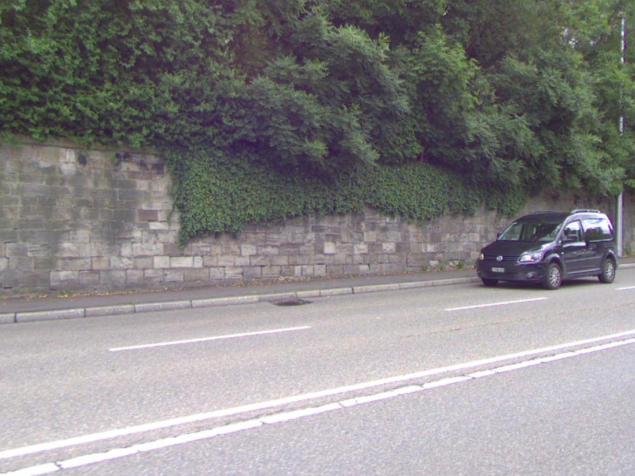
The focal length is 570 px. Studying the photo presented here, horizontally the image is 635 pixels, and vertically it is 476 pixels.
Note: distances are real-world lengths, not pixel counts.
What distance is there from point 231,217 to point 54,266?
4.00 m

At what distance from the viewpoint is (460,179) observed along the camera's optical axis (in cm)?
1808

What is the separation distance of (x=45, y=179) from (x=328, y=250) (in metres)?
7.12

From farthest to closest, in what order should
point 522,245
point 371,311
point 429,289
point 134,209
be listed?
point 522,245, point 429,289, point 134,209, point 371,311

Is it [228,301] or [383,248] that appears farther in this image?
[383,248]

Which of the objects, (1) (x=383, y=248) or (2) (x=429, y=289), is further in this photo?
(1) (x=383, y=248)

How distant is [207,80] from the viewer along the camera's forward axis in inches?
472

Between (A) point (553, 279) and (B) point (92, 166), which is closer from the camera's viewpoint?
(B) point (92, 166)

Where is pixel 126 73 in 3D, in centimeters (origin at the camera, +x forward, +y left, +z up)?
(1079, 378, 313)

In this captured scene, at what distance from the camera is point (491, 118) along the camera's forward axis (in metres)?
17.8

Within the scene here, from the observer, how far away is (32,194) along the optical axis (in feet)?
33.4

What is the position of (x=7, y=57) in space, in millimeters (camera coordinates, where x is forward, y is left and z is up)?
(9635, 5651, 3164)

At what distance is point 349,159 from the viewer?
49.0ft

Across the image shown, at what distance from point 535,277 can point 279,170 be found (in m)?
7.21

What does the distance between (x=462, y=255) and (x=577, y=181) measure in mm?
6856

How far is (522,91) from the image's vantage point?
18949 mm

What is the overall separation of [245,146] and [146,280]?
371cm

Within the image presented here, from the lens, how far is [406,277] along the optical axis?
47.1 ft

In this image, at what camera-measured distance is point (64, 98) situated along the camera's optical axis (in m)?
10.2

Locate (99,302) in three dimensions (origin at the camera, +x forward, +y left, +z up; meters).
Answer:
(9.45, 3.74, -1.08)

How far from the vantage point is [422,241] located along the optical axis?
1715 cm

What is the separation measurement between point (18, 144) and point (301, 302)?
603cm

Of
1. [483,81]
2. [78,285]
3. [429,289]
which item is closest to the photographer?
[78,285]
